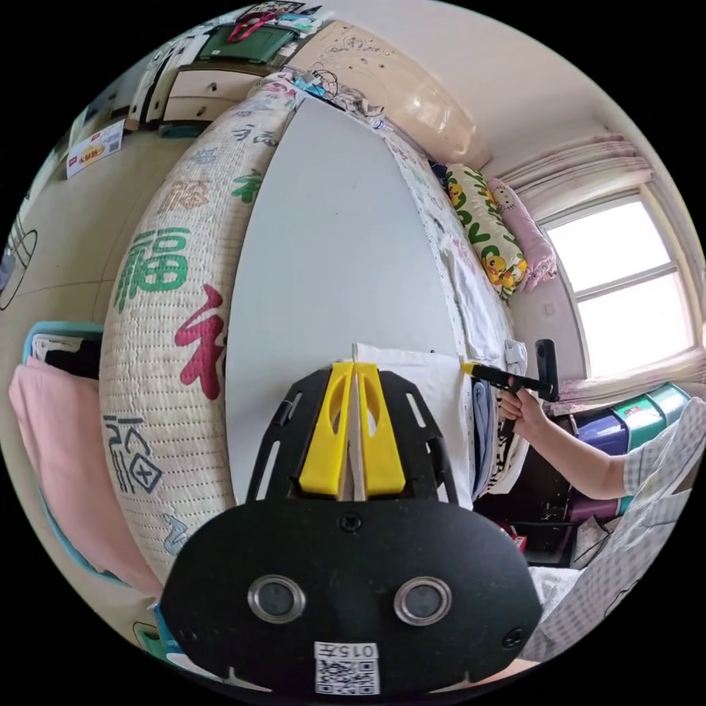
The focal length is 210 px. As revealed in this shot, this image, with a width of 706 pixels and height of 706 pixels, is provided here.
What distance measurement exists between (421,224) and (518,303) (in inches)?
63.71

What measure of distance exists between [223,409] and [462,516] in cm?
21.5

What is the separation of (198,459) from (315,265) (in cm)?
28.4

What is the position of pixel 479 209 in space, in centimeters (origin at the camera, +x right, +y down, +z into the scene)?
(90.4, -108.5, 109.4)

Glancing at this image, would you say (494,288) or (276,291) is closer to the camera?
(276,291)

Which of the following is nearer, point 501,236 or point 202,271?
point 202,271

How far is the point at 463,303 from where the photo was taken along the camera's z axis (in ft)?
2.094

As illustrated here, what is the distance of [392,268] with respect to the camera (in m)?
0.402

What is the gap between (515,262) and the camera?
3.413ft

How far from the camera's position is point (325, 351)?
0.852 feet

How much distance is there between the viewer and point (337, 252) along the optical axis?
1.033 ft

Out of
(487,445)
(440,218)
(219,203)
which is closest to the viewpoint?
(219,203)

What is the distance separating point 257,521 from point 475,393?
0.641m

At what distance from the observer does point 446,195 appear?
3.852 ft

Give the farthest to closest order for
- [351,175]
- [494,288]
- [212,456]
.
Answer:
[494,288] > [351,175] > [212,456]

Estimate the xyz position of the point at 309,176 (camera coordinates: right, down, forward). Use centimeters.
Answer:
(-9.2, -37.6, 31.8)

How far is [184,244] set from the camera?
180 millimetres

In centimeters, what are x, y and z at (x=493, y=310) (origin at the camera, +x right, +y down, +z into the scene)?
(80.4, -28.3, 101.8)

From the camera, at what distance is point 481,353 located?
631 millimetres

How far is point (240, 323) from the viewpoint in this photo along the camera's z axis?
201 mm

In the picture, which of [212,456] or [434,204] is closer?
[212,456]

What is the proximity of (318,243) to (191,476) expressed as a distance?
34.9 centimetres

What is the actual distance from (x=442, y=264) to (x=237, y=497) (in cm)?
76.8
